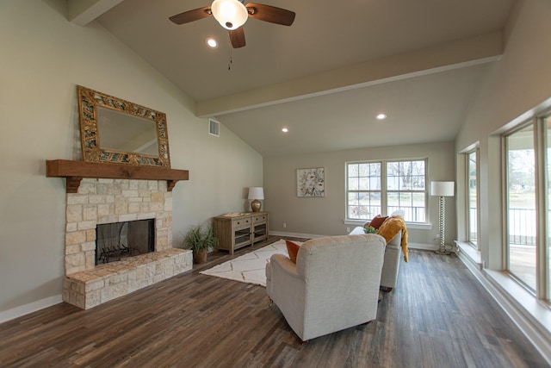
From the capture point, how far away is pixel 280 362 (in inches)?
74.8

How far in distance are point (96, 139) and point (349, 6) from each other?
11.4ft

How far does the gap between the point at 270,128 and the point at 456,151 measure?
3.87 meters

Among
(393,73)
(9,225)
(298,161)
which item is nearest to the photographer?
(9,225)

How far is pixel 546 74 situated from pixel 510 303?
2239mm

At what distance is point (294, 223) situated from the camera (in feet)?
22.1

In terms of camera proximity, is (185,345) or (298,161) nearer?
(185,345)

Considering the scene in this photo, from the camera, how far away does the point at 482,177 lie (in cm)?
353

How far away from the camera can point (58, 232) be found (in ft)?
9.61

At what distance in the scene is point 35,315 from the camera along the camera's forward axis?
2.62 m

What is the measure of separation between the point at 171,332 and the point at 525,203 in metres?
4.01

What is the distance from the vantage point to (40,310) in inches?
107

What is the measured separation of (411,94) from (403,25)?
137 centimetres

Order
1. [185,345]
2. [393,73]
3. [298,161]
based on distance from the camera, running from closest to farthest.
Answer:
[185,345], [393,73], [298,161]

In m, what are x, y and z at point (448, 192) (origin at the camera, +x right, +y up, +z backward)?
(3.31, -0.17, -4.73)

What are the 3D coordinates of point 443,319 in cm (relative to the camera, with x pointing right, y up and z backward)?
(171, -138, -251)

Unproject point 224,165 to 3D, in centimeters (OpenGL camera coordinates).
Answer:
(-119, 42, -572)

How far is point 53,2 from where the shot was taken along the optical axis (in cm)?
291

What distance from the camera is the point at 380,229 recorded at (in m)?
3.23

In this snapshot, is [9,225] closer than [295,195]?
Yes

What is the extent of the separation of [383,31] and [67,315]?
4745 millimetres

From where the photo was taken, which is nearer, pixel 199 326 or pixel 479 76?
pixel 199 326

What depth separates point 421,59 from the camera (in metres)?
3.07
